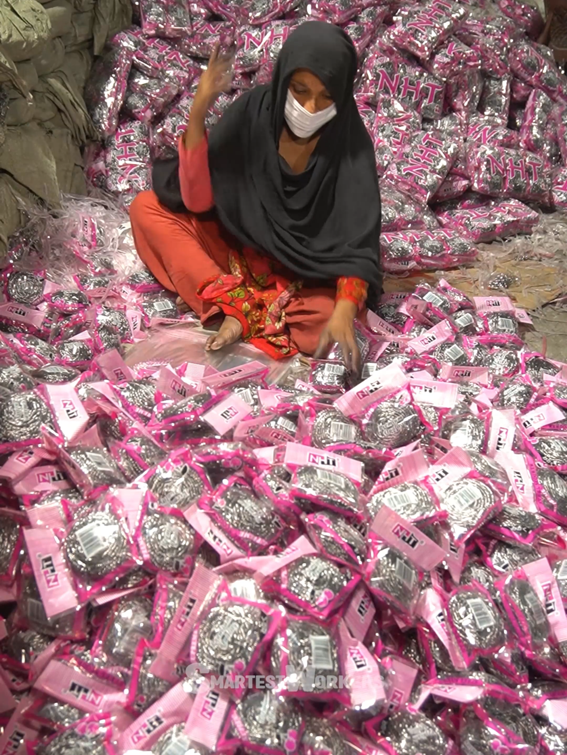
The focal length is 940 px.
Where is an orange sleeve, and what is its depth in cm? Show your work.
Position in the image: (195, 176)
Edge pixels: (181, 136), (199, 211)
Size in the image = √((199 − 181)² + (211 − 136)²) = 77 px
Physical size ≈ 23.7 cm
Depth = focal length × physical size ÷ size in the image = 940 × 23.7 ÷ 77 = 289.3 cm
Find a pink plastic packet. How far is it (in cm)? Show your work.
Position in the image: (108, 89)
Edge pixels: (100, 135), (115, 47)
Size in the image = √((115 − 100)² + (135 − 47)²) = 89 px
Physical size ≈ 34.4 cm
Depth = focal length × physical size ÷ size in the image = 940 × 34.4 ÷ 89 = 363.3 cm
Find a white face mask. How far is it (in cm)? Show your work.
Position in the image: (305, 117)
Edge pixels: (284, 113), (329, 120)
Size in the image = √((329 − 284)² + (120 − 113)²) = 46 px
Physical size ≈ 13.2 cm
Depth = focal length × physical size ÷ size in the image = 940 × 13.2 ÷ 46 = 269.7 cm
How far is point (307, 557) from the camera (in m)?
2.036
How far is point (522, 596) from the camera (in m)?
2.088
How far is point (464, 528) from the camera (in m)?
2.156
